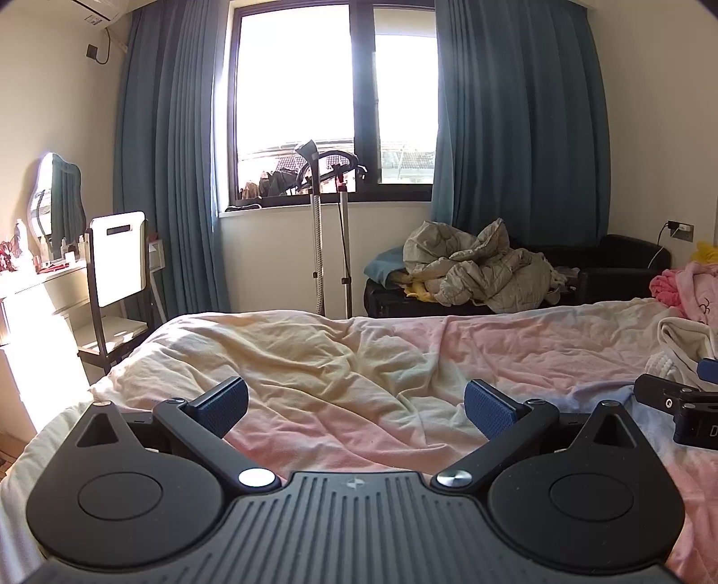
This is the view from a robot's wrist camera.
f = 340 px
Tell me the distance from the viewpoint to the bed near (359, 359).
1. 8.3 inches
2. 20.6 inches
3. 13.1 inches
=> 2.
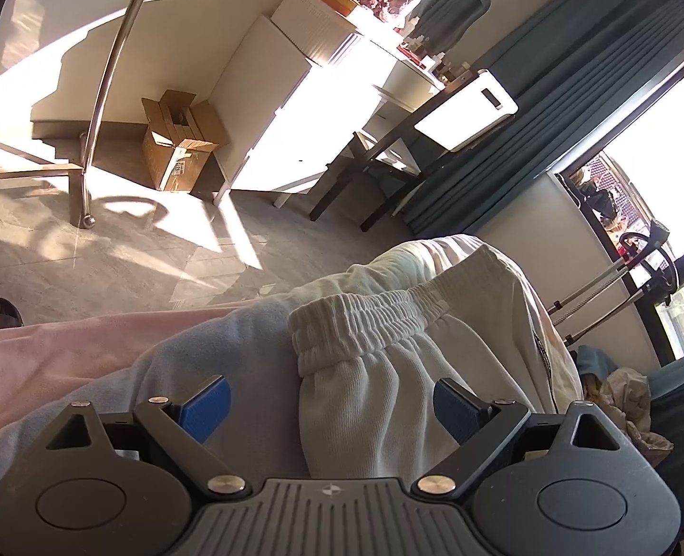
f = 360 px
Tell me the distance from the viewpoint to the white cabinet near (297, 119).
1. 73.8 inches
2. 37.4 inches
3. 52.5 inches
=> 2.
